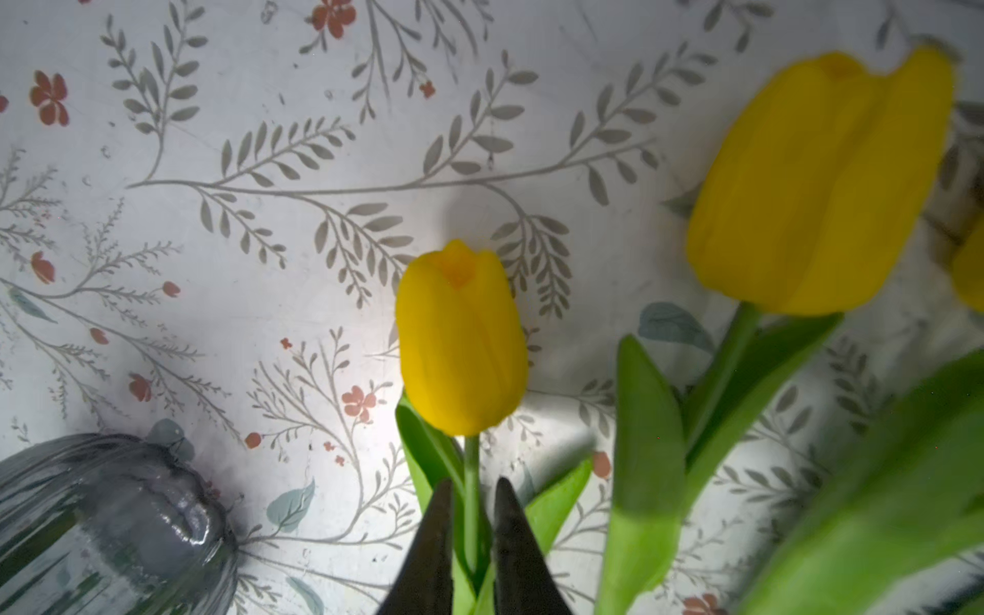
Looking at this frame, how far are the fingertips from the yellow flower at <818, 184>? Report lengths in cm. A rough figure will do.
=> 10cm
